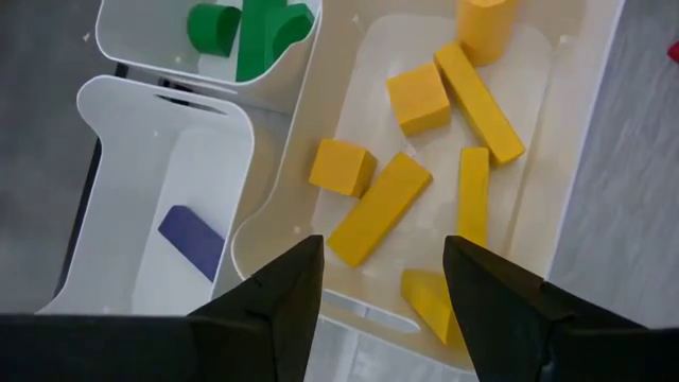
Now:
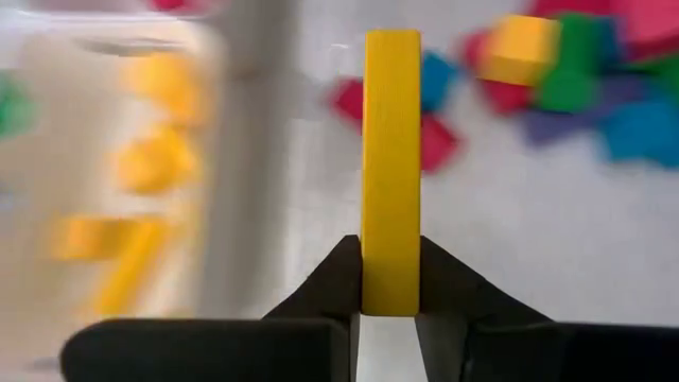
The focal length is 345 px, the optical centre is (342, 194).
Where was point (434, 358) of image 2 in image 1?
on the gripper
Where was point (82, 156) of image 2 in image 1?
[344, 77]
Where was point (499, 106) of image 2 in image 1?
out of view
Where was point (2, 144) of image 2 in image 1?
[305, 51]
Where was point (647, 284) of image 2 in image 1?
out of view
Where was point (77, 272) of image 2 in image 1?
[321, 201]
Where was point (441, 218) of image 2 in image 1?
out of view
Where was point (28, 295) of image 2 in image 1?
[290, 217]
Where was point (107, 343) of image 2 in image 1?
on the gripper
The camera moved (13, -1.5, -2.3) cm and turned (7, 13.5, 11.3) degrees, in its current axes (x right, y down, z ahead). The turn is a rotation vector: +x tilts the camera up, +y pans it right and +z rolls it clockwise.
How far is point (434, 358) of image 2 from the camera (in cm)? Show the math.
In image 1: it moves with the camera, so can't triangulate
Estimated depth ≈ 7.5 cm
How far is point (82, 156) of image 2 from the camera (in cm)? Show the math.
In image 1: (344, 77)
Lens distortion: small
With the camera's turn undone = (344, 77) rotated by (-7, -13.5, -11.3) degrees = (244, 129)
Shift in x = 244 − 82 = 162 px
Pixels from centre = 244 − 342 = -98 px
Depth = (focal length × move right − pixels from centre × move ahead) / shift = (345 × 13 − (-98) × (-2.3)) / 162 = (4485 − 225.4) / 162 = 4259.6 / 162 = 26.3 cm
